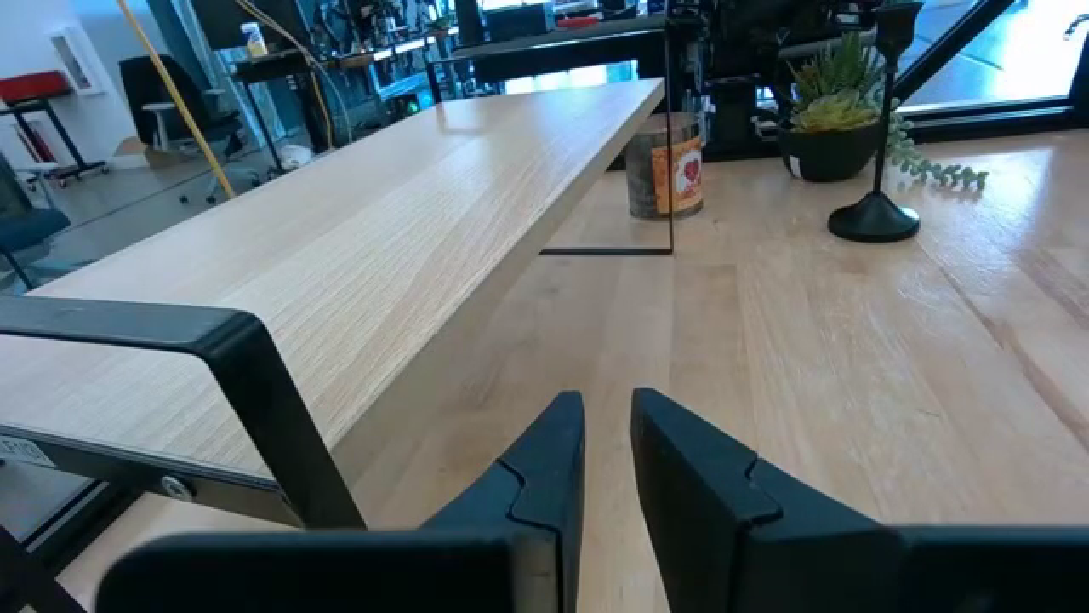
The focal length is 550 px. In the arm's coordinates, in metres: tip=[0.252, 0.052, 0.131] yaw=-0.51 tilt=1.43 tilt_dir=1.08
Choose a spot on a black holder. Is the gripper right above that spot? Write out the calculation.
Black holder: at (868, 222)
Where the gripper would land: below the image
Offset right in the image ≈ 0.241 m
Offset up in the image ≈ 0.352 m
Image right, in the arm's axes = (cos(yaw), sin(yaw)) = (cos(-0.51), sin(-0.51)) = (0.873, -0.488)
Image up, in the arm's axes = (-sin(yaw), cos(yaw)) = (0.488, 0.873)
Move = offset right × image right + offset up × image up = 0.241 × (0.873, -0.488) + 0.352 × (0.488, 0.873) = (0.382, 0.190) m
Target = tip + move = (0.252, 0.052) + (0.382, 0.190) = (0.634, 0.242) m
Length of the move = √(0.382² + 0.190²) = 0.427 m
Lined up (within 0.02 m)? 0.427 ≥ 0.02, so no
